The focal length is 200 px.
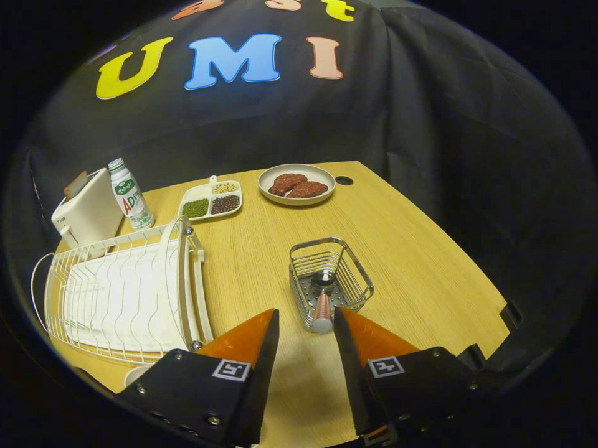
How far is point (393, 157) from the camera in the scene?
2.903 feet

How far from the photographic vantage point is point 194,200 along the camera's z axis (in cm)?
47.3

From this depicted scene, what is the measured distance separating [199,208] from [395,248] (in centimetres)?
44.2

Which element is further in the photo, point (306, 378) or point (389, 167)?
point (389, 167)

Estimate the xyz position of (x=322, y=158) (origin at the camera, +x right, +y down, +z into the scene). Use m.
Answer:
(0.105, -0.340, 0.871)

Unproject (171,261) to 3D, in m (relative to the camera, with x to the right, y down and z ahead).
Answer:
(-0.221, 0.072, 0.298)

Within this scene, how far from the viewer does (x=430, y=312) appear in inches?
9.08

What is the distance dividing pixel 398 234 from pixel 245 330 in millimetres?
376

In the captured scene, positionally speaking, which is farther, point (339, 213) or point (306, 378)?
point (339, 213)

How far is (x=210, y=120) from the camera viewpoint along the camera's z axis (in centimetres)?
60.5

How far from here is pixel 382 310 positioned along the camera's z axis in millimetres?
246

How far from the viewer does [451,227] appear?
28.90 inches

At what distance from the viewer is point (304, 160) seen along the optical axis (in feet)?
2.787

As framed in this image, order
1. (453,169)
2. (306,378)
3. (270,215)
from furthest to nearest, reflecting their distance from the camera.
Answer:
(453,169)
(270,215)
(306,378)

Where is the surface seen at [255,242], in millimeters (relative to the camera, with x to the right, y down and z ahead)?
(-83, 39, 379)

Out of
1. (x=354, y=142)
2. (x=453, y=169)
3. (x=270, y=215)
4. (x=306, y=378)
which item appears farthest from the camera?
(x=354, y=142)

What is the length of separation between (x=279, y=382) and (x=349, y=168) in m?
0.726

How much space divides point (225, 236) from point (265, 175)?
25.4cm

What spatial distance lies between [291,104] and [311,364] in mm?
884

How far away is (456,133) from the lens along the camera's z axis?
55.2cm

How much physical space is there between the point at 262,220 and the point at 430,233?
1.226ft

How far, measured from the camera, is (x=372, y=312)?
0.246 meters
